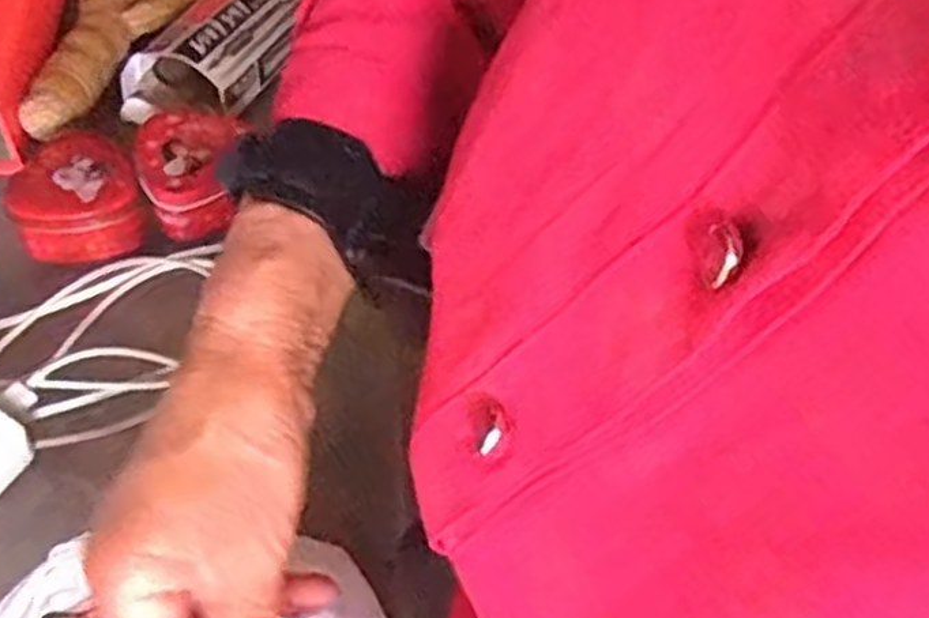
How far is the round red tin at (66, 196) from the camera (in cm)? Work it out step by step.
Opposite edges: (2, 198), (143, 198)
Physical span ≈ 7.9 cm
Span in the image = 143 - 2 = 141 px
Focal length ≈ 940 px
Depth = focal length × physical span / span in the image = 940 × 7.9 / 141 = 52.7 cm
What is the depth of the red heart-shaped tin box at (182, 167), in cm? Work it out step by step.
Opposite edges: (184, 108), (184, 242)
Physical span ≈ 7.8 cm
Span in the image = 242 - 108 = 134 px
Depth = focal length × physical span / span in the image = 940 × 7.8 / 134 = 54.7 cm
